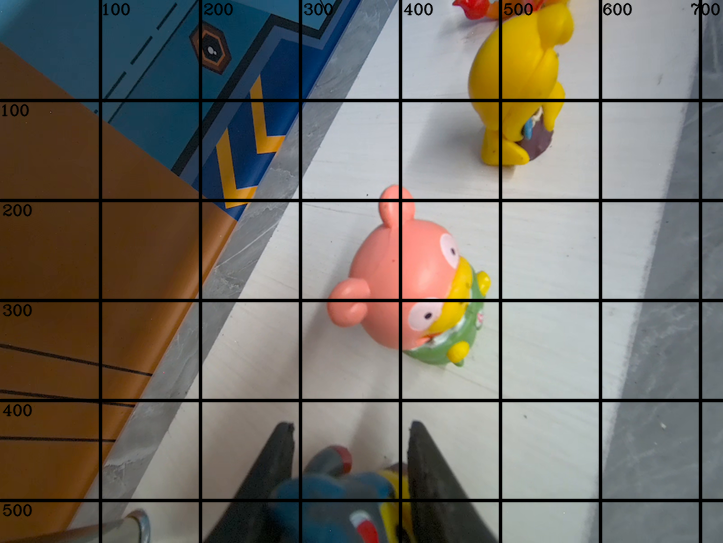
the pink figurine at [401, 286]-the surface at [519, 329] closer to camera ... the pink figurine at [401, 286]
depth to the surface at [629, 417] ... 0.149 m
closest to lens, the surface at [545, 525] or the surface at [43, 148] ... the surface at [545, 525]
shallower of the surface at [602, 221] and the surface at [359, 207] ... the surface at [602, 221]
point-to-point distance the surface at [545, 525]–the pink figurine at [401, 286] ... 0.084 m
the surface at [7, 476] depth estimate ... 0.272 m
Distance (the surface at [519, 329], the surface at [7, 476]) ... 0.448 m
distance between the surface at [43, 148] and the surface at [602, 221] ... 0.395 m
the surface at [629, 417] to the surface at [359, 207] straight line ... 0.167 m
